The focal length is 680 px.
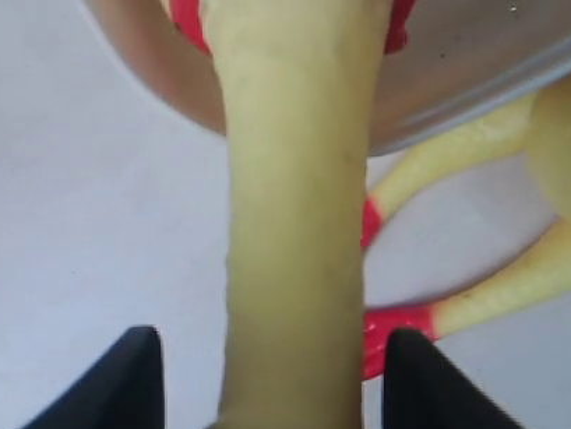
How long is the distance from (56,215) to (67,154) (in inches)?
1.06

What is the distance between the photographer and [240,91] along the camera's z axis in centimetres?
11.3

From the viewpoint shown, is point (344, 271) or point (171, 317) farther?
point (171, 317)

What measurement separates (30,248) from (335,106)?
224 millimetres

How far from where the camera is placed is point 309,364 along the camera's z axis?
0.10 metres

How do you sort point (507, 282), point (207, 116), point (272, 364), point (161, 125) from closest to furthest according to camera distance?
point (272, 364) < point (207, 116) < point (507, 282) < point (161, 125)

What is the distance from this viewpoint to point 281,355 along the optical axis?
0.10m

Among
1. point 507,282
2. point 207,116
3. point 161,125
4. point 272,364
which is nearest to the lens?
point 272,364

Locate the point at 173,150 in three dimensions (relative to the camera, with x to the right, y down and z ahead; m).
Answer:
(-0.047, -0.027, 0.290)

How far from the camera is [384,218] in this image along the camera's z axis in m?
0.28

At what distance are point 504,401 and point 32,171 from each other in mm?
220

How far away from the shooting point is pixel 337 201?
106mm

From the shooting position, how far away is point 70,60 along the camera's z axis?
290mm

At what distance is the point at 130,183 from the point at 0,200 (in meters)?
0.06

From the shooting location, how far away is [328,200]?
0.346ft

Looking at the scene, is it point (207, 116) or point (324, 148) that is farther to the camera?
point (207, 116)

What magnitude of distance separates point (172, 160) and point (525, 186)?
146 mm

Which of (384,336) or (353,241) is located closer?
(353,241)

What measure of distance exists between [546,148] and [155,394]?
0.585 feet

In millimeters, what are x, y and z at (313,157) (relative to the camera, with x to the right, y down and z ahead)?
(4, -9, 107)

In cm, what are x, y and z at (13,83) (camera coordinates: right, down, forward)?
(-11.7, -5.7, 29.3)

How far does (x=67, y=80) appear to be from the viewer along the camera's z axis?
29.1cm

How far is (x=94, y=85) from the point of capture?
291mm
